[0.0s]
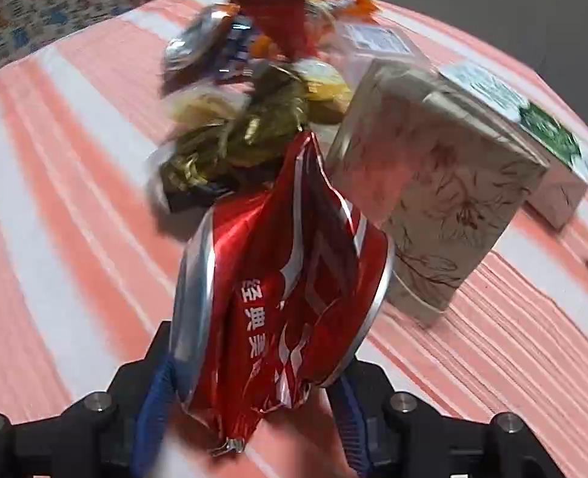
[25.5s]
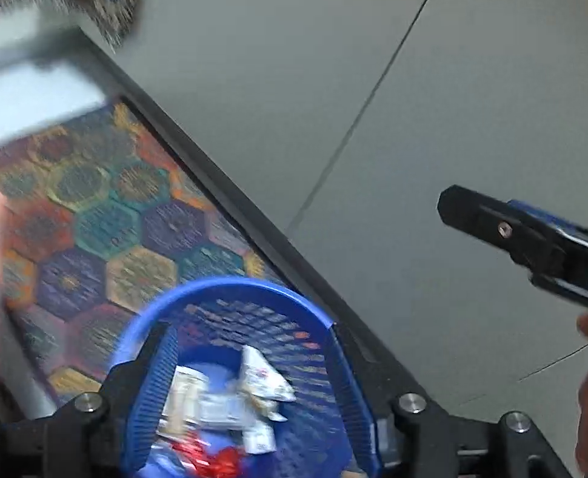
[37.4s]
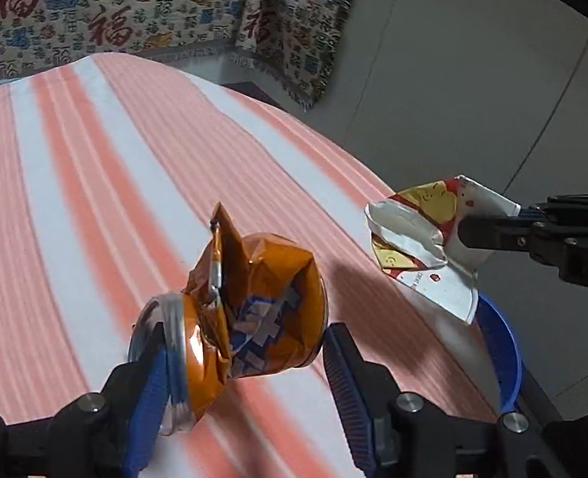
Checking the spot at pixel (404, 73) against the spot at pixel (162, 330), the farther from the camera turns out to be the spot at pixel (404, 73).
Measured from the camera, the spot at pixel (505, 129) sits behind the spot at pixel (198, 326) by 495 millimetres.
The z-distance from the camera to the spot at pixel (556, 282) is 592 millimetres.
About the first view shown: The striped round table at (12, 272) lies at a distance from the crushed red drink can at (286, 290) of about 153 millimetres.
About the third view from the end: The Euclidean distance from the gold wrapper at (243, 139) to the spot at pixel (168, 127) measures 98 millimetres.
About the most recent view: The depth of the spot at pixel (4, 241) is 191 millimetres.
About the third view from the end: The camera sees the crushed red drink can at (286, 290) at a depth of 100 millimetres.
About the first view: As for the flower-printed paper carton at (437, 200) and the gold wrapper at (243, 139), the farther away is the gold wrapper.
